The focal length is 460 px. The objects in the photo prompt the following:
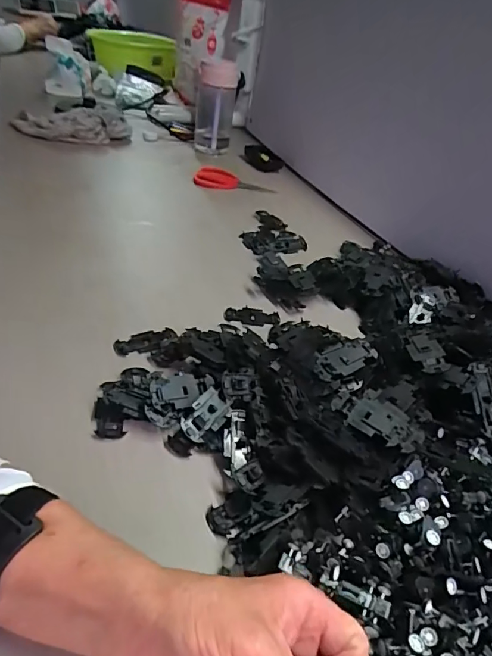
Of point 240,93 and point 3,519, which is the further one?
point 240,93

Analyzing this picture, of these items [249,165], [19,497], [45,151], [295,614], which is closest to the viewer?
[295,614]

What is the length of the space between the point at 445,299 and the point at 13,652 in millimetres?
529

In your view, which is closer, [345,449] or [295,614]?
[295,614]

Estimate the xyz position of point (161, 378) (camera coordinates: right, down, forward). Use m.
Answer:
(-0.077, 0.046, 0.421)

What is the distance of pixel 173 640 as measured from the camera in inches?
8.27

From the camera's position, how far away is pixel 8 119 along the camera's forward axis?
92.5 centimetres

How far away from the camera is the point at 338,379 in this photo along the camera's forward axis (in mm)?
429

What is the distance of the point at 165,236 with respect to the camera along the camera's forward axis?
0.712 metres

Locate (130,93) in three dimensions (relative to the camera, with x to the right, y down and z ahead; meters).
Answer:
(-0.280, -0.571, 1.115)

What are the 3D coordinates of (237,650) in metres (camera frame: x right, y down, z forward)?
(-0.004, 0.143, 0.203)

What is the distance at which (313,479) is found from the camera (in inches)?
13.41

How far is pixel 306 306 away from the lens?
22.57 inches

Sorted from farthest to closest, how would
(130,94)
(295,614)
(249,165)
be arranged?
(130,94) → (249,165) → (295,614)

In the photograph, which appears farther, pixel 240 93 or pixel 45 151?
pixel 240 93

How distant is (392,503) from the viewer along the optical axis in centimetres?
33.2

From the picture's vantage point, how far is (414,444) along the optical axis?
0.380 meters

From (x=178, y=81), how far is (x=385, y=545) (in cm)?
125.4

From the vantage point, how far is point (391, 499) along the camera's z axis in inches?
13.20

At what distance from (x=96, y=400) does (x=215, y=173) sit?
56.9 cm

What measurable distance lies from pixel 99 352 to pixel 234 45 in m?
0.915

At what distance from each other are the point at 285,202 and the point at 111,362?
1.679ft

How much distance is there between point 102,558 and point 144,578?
2.6 centimetres
